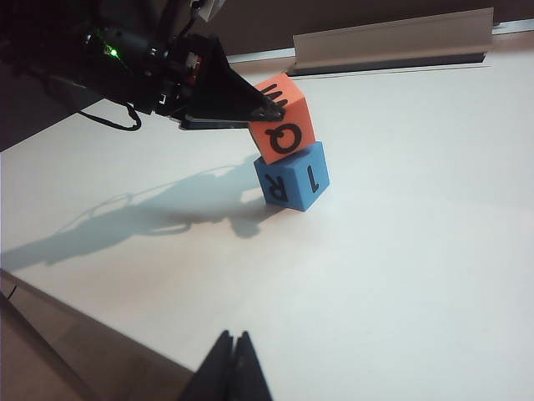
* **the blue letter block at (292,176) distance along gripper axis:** 24.8 centimetres
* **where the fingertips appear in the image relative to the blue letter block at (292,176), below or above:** below
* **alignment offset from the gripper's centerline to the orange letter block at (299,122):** 2.8 centimetres to the right, 3.8 centimetres down
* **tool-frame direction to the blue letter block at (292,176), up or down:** down
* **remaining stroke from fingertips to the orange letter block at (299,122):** 26.5 centimetres
